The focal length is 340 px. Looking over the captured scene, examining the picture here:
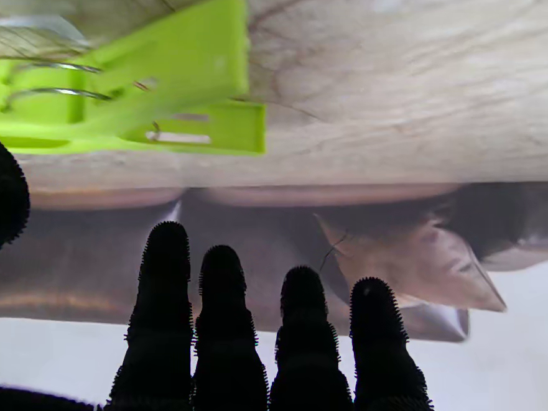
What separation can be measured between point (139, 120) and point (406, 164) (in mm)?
304

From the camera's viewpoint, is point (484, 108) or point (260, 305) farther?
point (260, 305)

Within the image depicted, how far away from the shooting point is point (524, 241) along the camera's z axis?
48.9cm

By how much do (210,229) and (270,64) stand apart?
412 mm

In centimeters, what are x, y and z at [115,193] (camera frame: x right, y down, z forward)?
(-26.4, -2.1, 54.2)

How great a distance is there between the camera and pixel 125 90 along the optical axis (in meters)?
0.12

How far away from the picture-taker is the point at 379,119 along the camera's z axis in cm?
21.6

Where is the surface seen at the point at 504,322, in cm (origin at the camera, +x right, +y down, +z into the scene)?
(29.9, 15.3, 46.9)

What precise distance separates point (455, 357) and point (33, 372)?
2.046 ft

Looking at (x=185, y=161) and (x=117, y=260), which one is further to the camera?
(x=117, y=260)

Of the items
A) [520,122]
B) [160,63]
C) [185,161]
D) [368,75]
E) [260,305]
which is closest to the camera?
[160,63]

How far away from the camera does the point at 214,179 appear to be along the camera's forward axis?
456 mm

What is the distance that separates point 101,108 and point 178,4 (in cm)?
5.0

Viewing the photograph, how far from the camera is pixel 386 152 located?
306 mm

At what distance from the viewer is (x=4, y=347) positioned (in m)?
0.51

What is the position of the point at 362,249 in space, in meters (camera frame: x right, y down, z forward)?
(0.126, 0.064, 0.508)

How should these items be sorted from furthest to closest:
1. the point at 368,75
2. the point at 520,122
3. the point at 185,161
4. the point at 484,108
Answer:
1. the point at 185,161
2. the point at 520,122
3. the point at 484,108
4. the point at 368,75

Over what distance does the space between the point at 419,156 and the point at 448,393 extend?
329 millimetres

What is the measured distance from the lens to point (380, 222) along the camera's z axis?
1.680 ft

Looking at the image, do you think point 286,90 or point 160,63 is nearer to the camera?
point 160,63

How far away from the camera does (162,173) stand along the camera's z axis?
0.41 meters

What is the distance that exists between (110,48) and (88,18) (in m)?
0.01

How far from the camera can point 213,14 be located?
97mm
